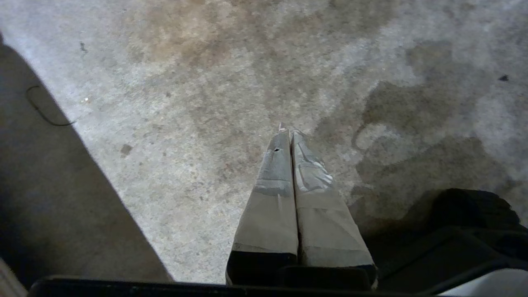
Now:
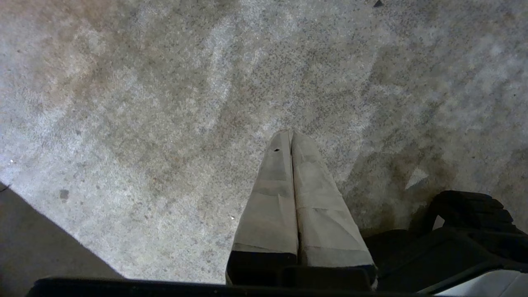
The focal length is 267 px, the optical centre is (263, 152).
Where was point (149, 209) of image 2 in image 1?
[207, 192]
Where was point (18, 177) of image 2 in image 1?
[86, 117]
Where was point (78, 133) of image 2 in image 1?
[168, 95]
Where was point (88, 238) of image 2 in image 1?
[132, 199]
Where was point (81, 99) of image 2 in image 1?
[185, 63]
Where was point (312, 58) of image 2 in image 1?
[424, 105]
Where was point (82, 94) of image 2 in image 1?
[189, 59]
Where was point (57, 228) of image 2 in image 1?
[104, 180]
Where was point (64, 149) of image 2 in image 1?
[146, 105]
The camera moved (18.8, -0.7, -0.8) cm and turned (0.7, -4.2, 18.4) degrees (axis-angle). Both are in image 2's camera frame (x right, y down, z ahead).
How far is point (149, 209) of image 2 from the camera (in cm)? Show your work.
In image 1: (207, 192)
Lens distortion: small
With the camera's turn undone = (207, 192) rotated by (-0.7, 4.2, -18.4) degrees = (243, 207)
Disparity in x = 243 - 149 = 94 px
Pixels from centre = 243 - 263 = -20 px
Depth = (focal length * move right - pixels from centre * move ahead) / disparity = (267 * 18.8 - (-20) * (-0.8)) / 94 = (5019.6 - 16) / 94 = 5003.6 / 94 = 53.2 cm
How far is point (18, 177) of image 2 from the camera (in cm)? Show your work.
In image 1: (86, 117)
Lens distortion: small
With the camera's turn undone = (86, 117) rotated by (-0.7, 4.2, -18.4) degrees = (111, 174)
Disparity in x = 111 - 18 = 93 px
Pixels from centre = 111 - 263 = -152 px
Depth = (focal length * move right - pixels from centre * move ahead) / disparity = (267 * 18.8 - (-152) * (-0.8)) / 93 = (5019.6 - 121.6) / 93 = 4898 / 93 = 52.7 cm
